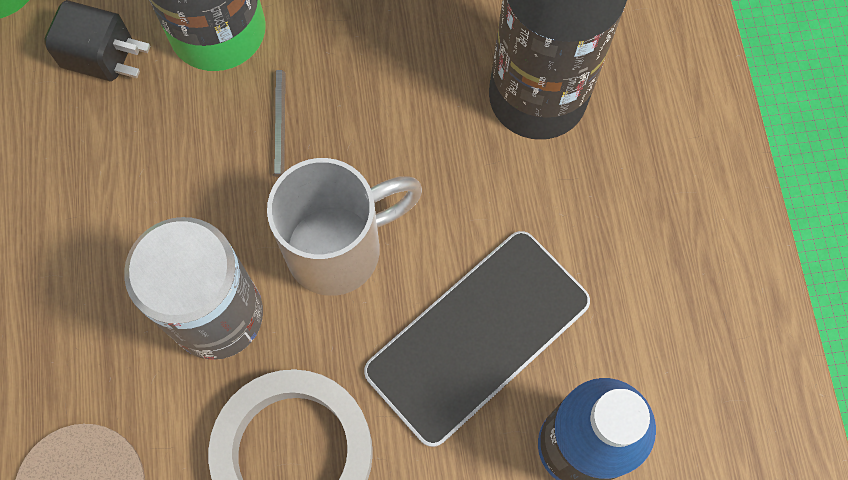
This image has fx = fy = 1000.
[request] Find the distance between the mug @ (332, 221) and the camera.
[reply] 725 mm
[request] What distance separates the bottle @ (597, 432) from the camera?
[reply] 544 mm
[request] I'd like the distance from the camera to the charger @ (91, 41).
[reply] 723 mm
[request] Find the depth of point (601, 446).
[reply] 556 mm
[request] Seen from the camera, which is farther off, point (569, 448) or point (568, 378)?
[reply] point (568, 378)
